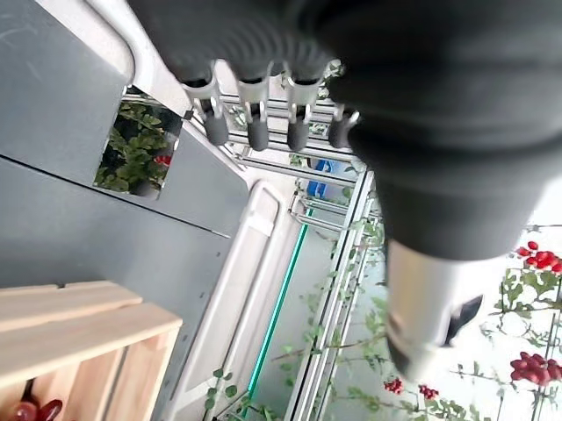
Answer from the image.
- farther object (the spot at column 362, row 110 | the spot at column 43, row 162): The spot at column 43, row 162.
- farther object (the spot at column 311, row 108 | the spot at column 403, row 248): The spot at column 311, row 108.
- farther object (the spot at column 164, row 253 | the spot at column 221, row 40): The spot at column 164, row 253.
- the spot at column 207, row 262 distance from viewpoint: 26.2 in.
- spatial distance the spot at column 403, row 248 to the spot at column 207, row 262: 25.3 in.
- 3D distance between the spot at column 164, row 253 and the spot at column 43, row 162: 9.8 in.
